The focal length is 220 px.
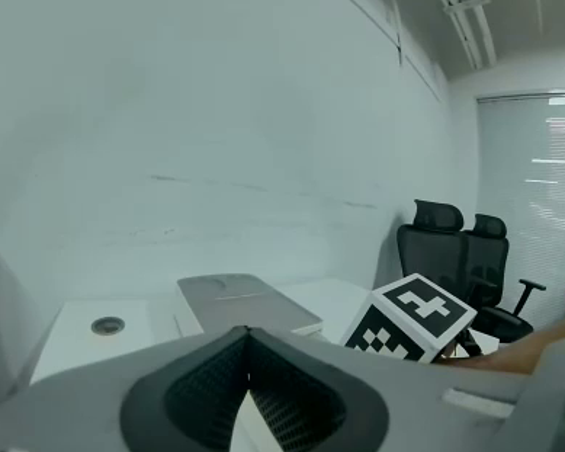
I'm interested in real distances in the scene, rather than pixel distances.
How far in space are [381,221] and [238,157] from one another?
855 mm

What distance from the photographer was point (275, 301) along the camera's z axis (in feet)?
1.37

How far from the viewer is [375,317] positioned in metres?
0.15

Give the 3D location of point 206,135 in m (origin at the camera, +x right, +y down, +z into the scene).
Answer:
(-0.198, -0.243, 0.536)

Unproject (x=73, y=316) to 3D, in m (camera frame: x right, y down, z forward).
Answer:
(-0.434, 0.198, 0.321)

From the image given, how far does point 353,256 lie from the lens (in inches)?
40.01

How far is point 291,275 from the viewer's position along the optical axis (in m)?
0.79

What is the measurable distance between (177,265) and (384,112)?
3.942 ft

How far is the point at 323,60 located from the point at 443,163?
168.7 cm

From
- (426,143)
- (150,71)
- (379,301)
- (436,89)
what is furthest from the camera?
(436,89)

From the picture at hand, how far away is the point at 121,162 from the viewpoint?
0.42 meters

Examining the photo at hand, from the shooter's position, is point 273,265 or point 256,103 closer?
point 256,103

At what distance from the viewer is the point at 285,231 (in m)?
0.74

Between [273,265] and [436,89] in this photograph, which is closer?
[273,265]

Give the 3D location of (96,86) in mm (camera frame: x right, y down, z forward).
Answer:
(-421, -330, 345)

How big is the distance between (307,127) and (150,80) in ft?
1.71

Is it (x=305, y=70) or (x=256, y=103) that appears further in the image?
(x=305, y=70)

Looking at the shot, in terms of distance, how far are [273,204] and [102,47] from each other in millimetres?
651

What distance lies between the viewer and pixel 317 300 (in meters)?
0.65

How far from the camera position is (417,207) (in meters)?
1.14

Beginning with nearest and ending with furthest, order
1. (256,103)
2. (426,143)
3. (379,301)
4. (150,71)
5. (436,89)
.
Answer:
1. (379,301)
2. (150,71)
3. (256,103)
4. (426,143)
5. (436,89)

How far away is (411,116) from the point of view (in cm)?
128.2

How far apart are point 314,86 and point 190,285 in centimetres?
78.7
